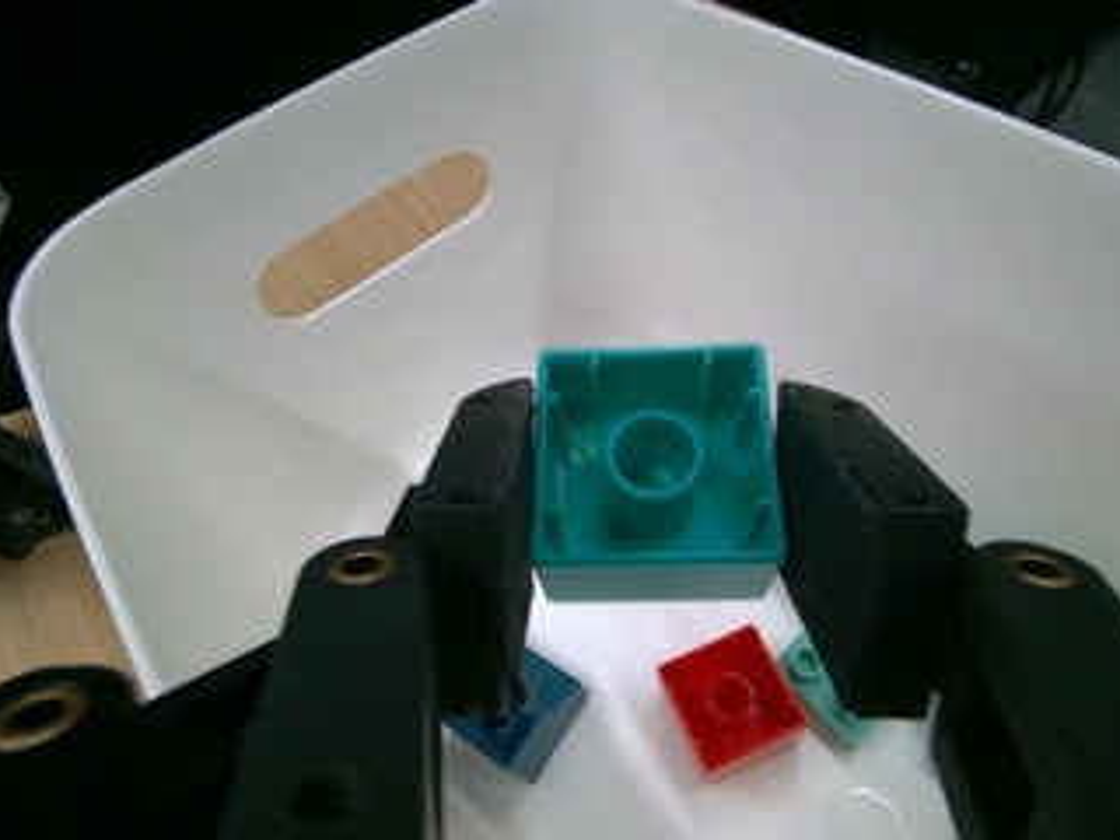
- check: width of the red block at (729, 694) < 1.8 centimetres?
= Nope
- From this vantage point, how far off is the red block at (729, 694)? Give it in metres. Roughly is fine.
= 0.22
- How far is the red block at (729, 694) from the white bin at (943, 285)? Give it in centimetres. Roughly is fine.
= 12
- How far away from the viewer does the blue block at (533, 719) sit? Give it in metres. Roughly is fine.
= 0.22
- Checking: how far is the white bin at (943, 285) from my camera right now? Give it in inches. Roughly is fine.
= 7
